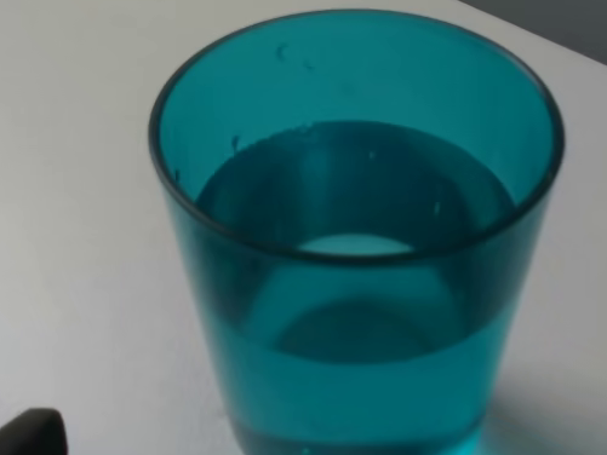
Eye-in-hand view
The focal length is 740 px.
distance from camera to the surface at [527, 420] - 0.21 metres
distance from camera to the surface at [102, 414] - 0.21 metres
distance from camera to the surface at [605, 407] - 0.21 metres
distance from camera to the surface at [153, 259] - 0.25 metres
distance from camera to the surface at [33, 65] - 0.32 metres
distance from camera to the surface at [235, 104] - 0.16 metres
